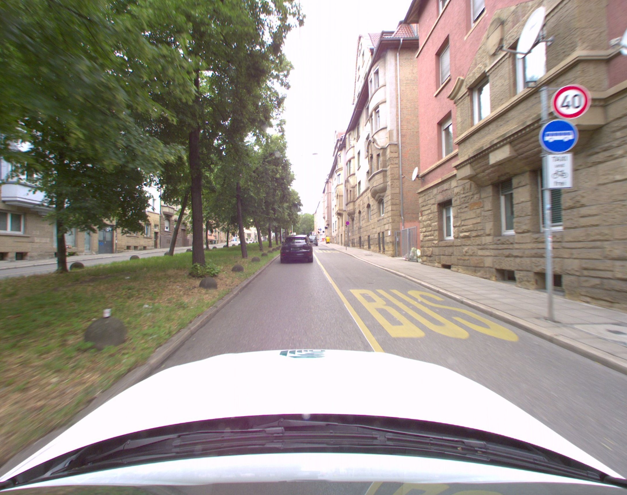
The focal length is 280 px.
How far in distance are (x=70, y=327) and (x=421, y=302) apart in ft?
22.7

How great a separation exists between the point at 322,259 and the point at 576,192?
1307 cm

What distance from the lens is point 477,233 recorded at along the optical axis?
10.4m

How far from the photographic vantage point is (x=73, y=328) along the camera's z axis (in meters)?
4.10

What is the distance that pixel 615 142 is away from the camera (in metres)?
5.98

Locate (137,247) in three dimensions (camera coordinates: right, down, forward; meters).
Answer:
(-19.97, 0.04, 30.58)

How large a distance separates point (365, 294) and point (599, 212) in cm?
531

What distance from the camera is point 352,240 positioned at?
34.8 m

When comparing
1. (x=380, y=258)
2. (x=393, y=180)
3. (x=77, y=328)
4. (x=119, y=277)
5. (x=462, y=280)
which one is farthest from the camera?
(x=393, y=180)

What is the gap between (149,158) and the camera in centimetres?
329

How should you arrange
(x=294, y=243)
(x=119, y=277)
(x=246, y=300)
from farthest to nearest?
(x=294, y=243), (x=119, y=277), (x=246, y=300)

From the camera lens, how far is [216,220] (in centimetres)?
2694

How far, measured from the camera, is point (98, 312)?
487 centimetres

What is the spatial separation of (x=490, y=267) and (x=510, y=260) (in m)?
0.92

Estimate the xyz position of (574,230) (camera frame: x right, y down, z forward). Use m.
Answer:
(6.05, -0.40, 6.87)

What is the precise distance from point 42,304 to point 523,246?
38.3 ft

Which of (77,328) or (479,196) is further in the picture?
(479,196)

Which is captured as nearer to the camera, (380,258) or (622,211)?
(622,211)

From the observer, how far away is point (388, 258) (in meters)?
18.7

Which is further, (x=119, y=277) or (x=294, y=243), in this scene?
(x=294, y=243)

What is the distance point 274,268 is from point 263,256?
17.5 ft

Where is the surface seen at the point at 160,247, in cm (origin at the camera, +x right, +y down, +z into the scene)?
(-2018, -1, 3574)

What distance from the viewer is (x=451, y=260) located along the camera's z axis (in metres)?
12.3
